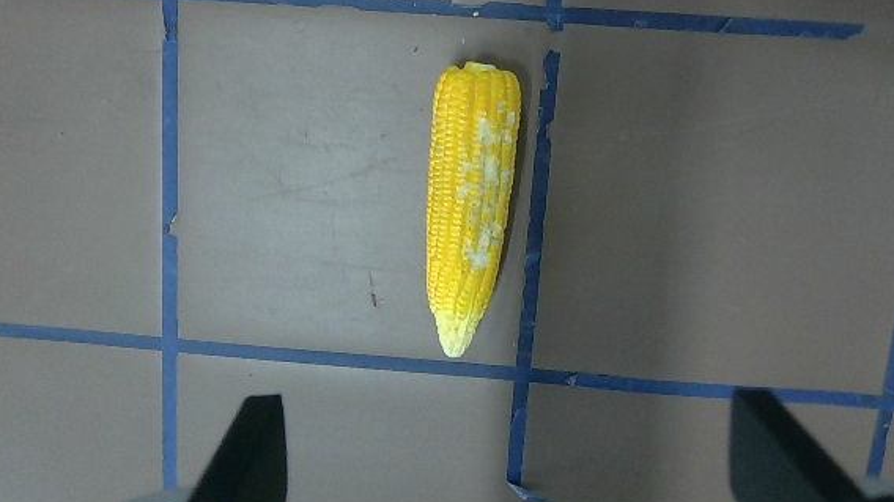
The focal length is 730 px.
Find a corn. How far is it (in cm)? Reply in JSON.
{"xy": [477, 98], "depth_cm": 41.7}
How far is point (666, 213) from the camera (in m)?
0.469
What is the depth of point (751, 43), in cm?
44.7
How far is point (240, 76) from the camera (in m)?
0.466
